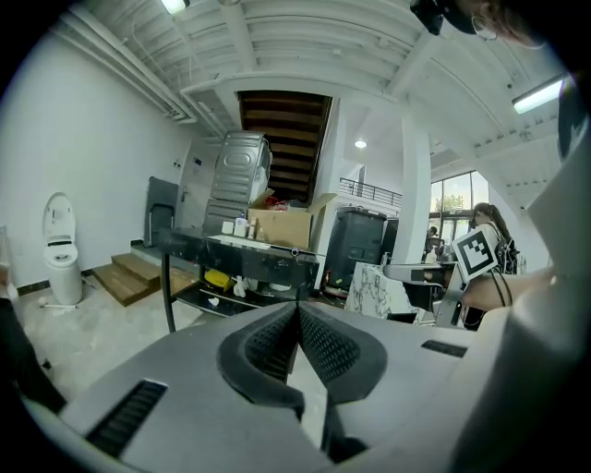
Input: How far away does the spot at (223, 230) sit from the point where this was shot? Use cm. Round it. Spell it out.
Output: One hundred eight centimetres.
Input: What's the distance to the spot at (207, 125) from the camera position? Use cm. Round it. Spell it out.
Output: Two hundred nineteen centimetres.
Input: By what amount is the spot at (321, 115) deeper than the spot at (211, 208)? Use cm. Round it. Spell it out.
Output: Twenty-seven centimetres.
Input: From the camera's point of view, how much farther is the spot at (278, 155) than the spot at (258, 125)? Use cm. Round it. Spell it out.
Output: Forty-seven centimetres.
Input: Please report the distance between the lens and the spot at (197, 184). Use cm. Round it. Spell it out.
Output: Two hundred eighty-one centimetres.
Input: Roughly how far is the spot at (197, 184) from the spot at (211, 208) in the actual scene? Use cm. Round it. Spell it out.
Output: Two hundred seventeen centimetres.
Input: I'm wondering how far the spot at (207, 125) is from the spot at (321, 115). Use cm. Round it. Spell it out.
Output: Two hundred thirty-eight centimetres.
